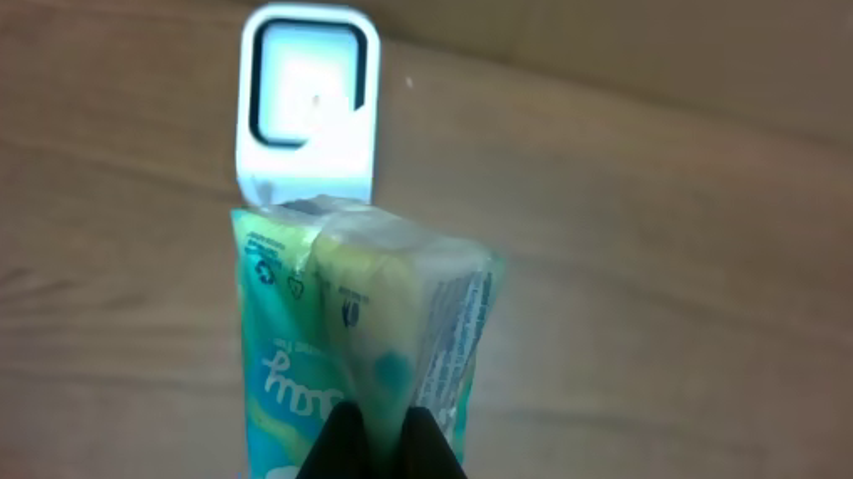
TCP correction for the white scanner near (307, 104) = 6.0 centimeters to the left / 0.2 centimeters up
Euclidean distance to the green packet near (352, 339) from fingertips = 2.0 centimeters
camera range to the white scanner near (307, 104) = 34.9 centimeters
